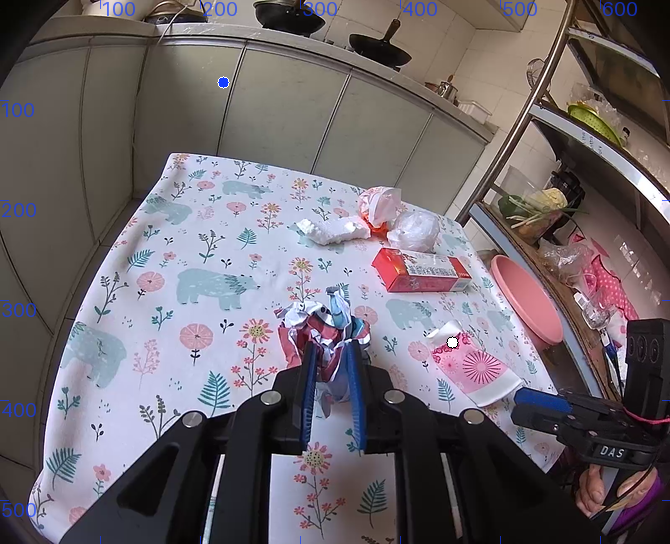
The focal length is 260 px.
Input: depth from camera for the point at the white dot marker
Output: 19.9 cm
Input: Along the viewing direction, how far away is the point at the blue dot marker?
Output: 62.7 cm
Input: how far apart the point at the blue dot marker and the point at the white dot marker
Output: 98.7 cm
